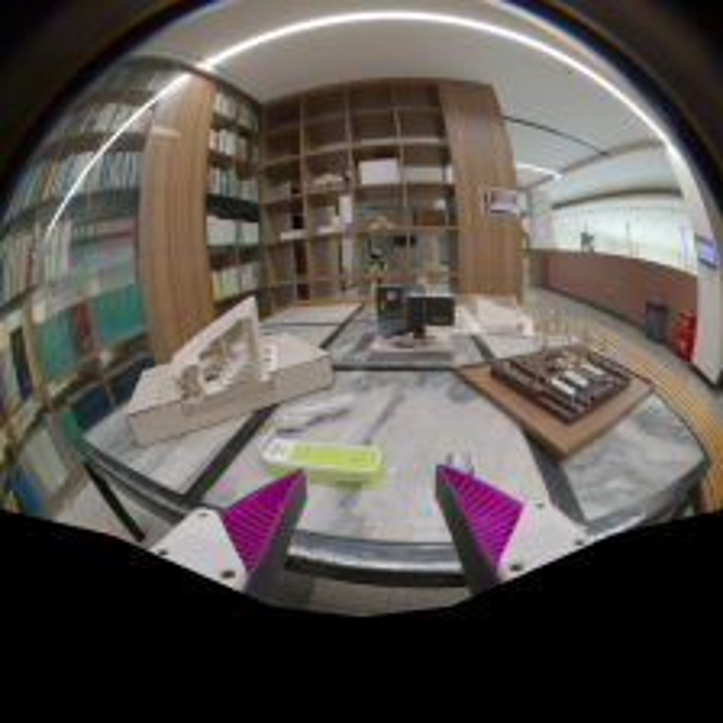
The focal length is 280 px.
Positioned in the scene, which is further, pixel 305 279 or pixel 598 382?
pixel 305 279

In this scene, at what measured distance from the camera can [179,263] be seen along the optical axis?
65.27 inches

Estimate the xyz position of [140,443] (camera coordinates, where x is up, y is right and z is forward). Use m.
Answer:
(-0.190, -0.510, 0.472)

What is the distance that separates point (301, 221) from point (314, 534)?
4140 mm

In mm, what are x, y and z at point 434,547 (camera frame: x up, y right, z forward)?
(-233, 90, 288)

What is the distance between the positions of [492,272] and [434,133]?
2052mm

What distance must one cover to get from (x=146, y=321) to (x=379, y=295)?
4.958 feet

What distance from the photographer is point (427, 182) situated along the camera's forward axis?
8.205ft

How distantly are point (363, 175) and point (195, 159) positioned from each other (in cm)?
181.3

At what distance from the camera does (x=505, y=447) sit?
1.494ft

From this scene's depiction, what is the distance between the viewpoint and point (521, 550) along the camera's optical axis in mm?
65

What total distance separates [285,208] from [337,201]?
0.663 meters

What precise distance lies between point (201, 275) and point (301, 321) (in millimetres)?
1121

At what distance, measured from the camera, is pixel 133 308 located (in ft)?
4.298

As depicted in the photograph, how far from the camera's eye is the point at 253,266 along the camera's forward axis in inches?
108.23

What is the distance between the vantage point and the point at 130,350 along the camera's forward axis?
1.351 metres

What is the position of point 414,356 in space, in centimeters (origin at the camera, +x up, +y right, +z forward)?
(1.4, 16.9, 89.7)

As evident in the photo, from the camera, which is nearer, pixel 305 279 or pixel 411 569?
pixel 411 569

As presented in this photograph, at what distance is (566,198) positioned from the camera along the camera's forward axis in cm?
493.9

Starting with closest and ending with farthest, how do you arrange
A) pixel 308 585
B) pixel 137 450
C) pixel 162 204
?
1. pixel 137 450
2. pixel 308 585
3. pixel 162 204

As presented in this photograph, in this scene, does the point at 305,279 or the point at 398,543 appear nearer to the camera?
the point at 398,543

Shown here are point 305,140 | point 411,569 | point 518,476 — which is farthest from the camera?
point 305,140

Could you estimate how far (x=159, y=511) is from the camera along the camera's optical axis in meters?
0.343
